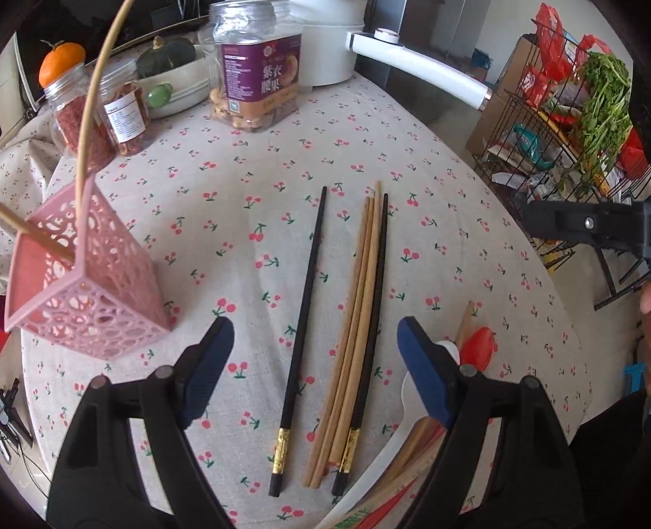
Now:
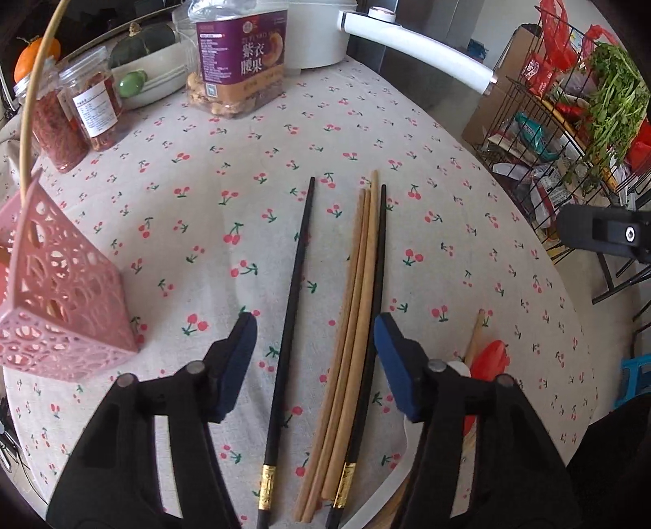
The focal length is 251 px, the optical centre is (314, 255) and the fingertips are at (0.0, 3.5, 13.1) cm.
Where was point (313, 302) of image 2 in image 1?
[325, 289]
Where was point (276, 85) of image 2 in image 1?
[290, 102]
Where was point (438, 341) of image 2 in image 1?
[432, 326]
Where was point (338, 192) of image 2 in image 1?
[346, 200]
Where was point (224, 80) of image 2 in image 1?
[246, 98]
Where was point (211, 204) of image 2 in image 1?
[237, 208]
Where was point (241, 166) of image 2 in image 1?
[262, 175]
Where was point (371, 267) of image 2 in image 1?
[374, 262]
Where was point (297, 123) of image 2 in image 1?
[310, 138]
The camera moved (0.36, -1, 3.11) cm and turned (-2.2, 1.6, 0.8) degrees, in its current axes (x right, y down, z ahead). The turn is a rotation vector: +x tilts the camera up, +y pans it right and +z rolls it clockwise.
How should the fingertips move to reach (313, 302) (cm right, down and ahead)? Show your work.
Match in image 1: (325, 289)
Lens distortion: small
With the camera's turn undone = (325, 289) rotated by (2.2, -1.6, -0.8) degrees = (318, 279)
Shift in y = 279 − 302 = -23 px
Pixels from centre = 279 − 255 = 24 px
Depth = (focal length × move down − pixels from centre × move ahead) / shift = (251 × (-1) − 24 × 3.11) / (-23) = (-251 − 74.64) / (-23) = -325.64 / (-23) = 14.2 cm
Right of the camera = (x − centre x) × depth / focal length = (313 − 314) × 14.2 / 251 = -0.1 cm
Down from the camera = (y − centre y) × depth / focal length = (302 − 255) × 14.2 / 251 = 2.7 cm
From the fingertips = (right, down, depth) − fingertips = (-0.1, 2.7, 14.2) − (0.0, 3.5, 13.1) = (-0.1, -0.8, 1.1) cm
Between the fingers? maybe
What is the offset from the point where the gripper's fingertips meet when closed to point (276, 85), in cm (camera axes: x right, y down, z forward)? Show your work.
Match in image 1: (290, 102)
Lens distortion: too large to triangulate
Depth ≈ 23.5 cm
Right of the camera ≈ -4.4 cm
Down from the camera ≈ -19.4 cm
From the fingertips = (right, down, depth) − fingertips = (-4.4, -19.4, 23.5) − (0.0, 3.5, 13.1) = (-4.4, -22.9, 10.4) cm
Between the fingers? no
